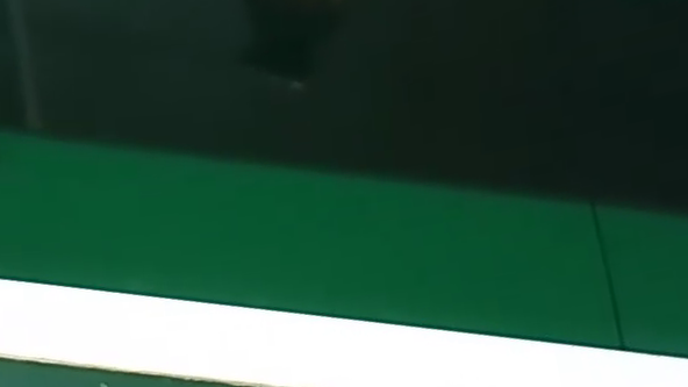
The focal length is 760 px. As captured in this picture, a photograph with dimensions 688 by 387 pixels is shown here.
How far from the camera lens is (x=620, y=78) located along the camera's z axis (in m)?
1.26

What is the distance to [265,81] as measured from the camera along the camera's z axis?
123.1cm

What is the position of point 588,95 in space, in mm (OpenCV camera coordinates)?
(350, -141, 1239)

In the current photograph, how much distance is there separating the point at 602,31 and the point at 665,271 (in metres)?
0.81

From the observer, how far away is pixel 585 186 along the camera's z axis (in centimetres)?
129.4

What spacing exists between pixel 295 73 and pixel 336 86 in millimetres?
67

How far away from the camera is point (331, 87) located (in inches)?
47.74

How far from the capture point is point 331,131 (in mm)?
1245

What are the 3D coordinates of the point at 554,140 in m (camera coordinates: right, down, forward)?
(0.327, -0.083, 1.329)

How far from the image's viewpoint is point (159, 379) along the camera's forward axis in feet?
1.13

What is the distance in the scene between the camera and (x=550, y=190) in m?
1.28

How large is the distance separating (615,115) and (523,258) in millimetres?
851

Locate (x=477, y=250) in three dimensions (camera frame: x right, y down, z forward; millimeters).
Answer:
(75, 34, 472)

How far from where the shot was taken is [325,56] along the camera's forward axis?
1193 millimetres

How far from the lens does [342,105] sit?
1.22 meters
